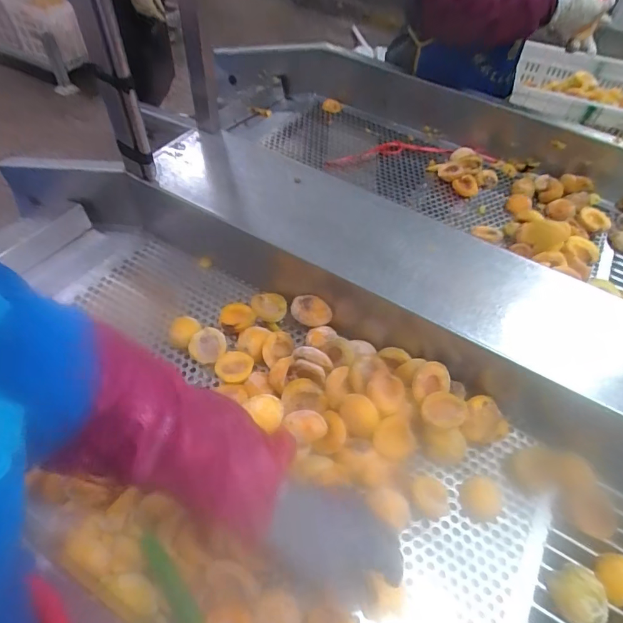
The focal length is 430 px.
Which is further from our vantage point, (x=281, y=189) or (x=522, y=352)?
(x=281, y=189)

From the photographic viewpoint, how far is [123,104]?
2.122 ft

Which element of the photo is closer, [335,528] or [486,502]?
[335,528]

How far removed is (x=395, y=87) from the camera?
110.7cm

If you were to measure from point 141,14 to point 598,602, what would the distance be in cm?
232.6

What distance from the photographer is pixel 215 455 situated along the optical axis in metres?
0.37

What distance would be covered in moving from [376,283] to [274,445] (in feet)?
0.97

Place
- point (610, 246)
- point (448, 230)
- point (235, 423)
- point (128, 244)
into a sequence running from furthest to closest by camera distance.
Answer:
point (610, 246) → point (128, 244) → point (448, 230) → point (235, 423)

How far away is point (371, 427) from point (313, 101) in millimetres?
988

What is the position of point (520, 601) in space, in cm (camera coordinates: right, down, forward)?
(24.6, 34.1, 50.9)

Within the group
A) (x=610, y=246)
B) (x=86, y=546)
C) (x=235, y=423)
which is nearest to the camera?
(x=235, y=423)

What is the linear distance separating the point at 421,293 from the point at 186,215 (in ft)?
1.36

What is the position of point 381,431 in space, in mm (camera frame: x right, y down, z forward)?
(95, 162, 586)

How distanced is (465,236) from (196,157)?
0.50 metres

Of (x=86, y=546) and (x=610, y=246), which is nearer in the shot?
(x=86, y=546)

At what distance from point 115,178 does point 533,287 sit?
726 millimetres

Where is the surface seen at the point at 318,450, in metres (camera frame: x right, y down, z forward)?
(0.009, 0.181, 0.565)

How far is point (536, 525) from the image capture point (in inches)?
22.10

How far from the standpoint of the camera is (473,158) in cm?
102.5

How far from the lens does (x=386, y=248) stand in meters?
0.66

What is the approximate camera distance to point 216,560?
1.578 ft

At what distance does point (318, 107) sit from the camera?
118.4 cm

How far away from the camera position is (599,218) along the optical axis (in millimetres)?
918
